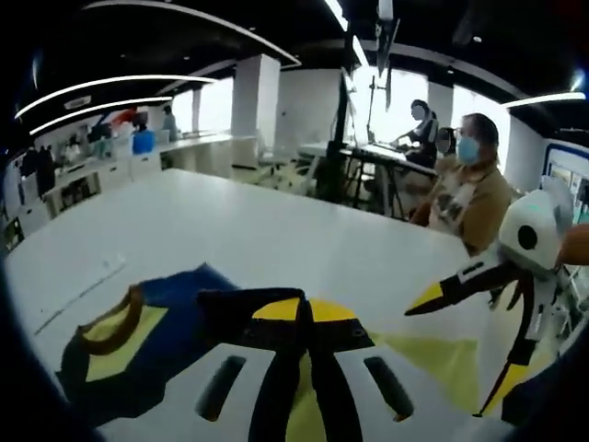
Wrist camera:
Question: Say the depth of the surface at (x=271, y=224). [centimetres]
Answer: About 38.0 cm

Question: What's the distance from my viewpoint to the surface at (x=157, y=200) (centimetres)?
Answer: About 43.8 cm

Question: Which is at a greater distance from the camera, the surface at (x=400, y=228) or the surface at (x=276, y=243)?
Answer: The surface at (x=400, y=228)

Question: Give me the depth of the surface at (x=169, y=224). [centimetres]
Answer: About 33.8 cm

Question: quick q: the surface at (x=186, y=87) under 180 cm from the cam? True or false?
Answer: False

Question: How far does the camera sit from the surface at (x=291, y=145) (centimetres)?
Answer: About 415.2 cm

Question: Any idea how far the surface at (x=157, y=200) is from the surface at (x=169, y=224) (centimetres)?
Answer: About 17.6 cm

